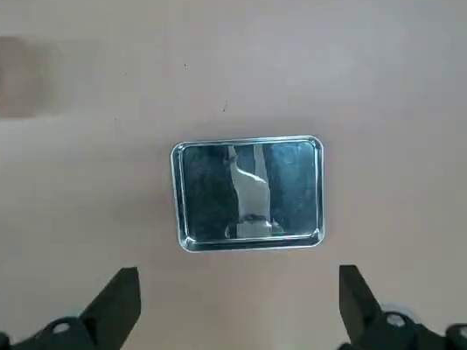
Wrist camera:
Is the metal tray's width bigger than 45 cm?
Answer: Nope
